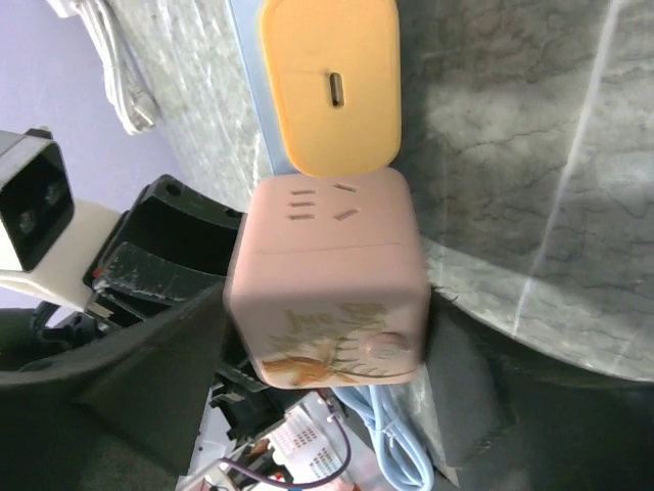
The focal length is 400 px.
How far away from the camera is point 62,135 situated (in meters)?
0.64

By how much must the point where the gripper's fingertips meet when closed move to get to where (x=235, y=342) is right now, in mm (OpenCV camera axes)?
(-45, 32, 55)

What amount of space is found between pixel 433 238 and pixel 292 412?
0.88 m

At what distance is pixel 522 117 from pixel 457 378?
73mm

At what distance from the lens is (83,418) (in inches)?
2.69

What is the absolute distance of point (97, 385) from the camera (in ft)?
0.24

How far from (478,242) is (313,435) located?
0.91m

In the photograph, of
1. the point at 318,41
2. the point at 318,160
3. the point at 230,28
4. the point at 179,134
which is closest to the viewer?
the point at 318,41

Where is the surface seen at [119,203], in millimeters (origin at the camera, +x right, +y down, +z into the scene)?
(-379, -71, 701)

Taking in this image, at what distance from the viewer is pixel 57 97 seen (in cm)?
62.9

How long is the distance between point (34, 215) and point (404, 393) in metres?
0.27

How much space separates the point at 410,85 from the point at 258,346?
0.333 feet

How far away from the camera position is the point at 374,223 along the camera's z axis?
4.88 inches

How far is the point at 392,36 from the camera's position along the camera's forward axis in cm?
9.8

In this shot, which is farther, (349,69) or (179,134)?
(179,134)

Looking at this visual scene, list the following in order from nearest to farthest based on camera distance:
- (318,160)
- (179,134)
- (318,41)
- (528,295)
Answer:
(318,41) → (318,160) → (528,295) → (179,134)

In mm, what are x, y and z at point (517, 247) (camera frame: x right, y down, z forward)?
(63, 1, 137)

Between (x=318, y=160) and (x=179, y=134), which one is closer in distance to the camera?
(x=318, y=160)

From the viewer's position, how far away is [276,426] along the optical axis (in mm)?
546

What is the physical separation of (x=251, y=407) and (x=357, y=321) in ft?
1.57

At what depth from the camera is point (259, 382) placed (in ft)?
0.67

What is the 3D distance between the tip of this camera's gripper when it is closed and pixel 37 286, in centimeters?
11.6

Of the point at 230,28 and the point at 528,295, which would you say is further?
the point at 230,28

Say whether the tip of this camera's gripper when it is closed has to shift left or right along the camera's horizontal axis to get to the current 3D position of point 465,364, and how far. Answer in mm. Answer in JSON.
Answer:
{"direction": "right", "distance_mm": 36}

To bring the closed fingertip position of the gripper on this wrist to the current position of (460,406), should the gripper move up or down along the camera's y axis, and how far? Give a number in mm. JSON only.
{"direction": "down", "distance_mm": 21}

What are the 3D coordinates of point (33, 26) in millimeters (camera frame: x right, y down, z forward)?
(-453, -326, 598)

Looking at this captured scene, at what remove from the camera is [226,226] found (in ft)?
0.68
